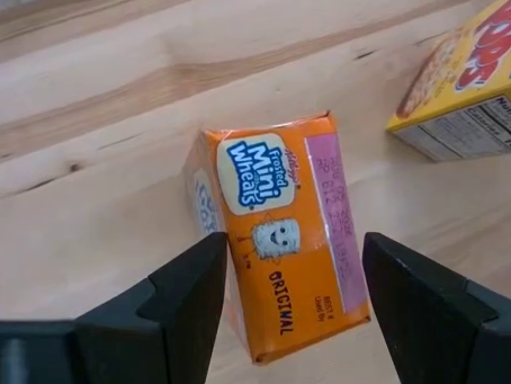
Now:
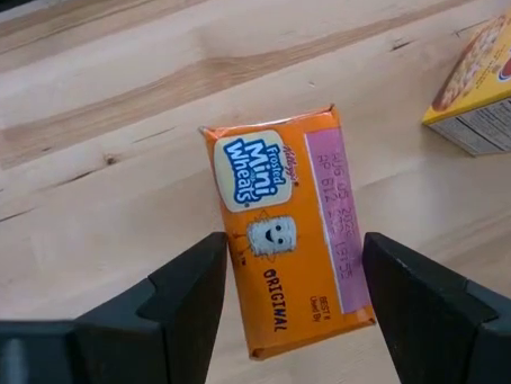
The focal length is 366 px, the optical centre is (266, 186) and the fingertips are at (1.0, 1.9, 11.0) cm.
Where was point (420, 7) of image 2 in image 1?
[384, 17]
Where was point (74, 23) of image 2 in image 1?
[34, 26]
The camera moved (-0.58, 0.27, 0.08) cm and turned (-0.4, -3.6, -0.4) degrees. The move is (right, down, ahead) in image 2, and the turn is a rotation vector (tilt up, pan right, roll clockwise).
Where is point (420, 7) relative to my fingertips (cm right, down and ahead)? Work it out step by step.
Match in image 1: (384, 17)
Lens distortion: small
Without the rotation = (384, 17) rotated by (0.4, 3.6, 0.4) degrees = (412, 11)
Disparity in x = 412 - 420 = -8 px, too small to triangulate
Depth by eye ≈ 23.8 cm
Right of the camera ≈ 10.1 cm
Down from the camera ≈ -11.8 cm
Offset = (right, down, depth) - fingertips = (10.1, -11.8, 23.8) - (1.0, 1.9, 11.0) = (9.1, -13.7, 12.8) cm
Between the fingers? no
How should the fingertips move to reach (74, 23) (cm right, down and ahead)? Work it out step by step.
Match in image 1: (34, 26)
Lens distortion: small
Without the rotation = (34, 26) rotated by (0.4, 3.6, 0.4) degrees = (65, 27)
Disparity in x = 65 - 74 = -9 px, too small to triangulate
Depth by eye ≈ 22.8 cm
Right of the camera ≈ -12.1 cm
Down from the camera ≈ -10.3 cm
Offset = (right, down, depth) - fingertips = (-12.1, -10.3, 22.8) - (1.0, 1.9, 11.0) = (-13.1, -12.2, 11.8) cm
Between the fingers? no
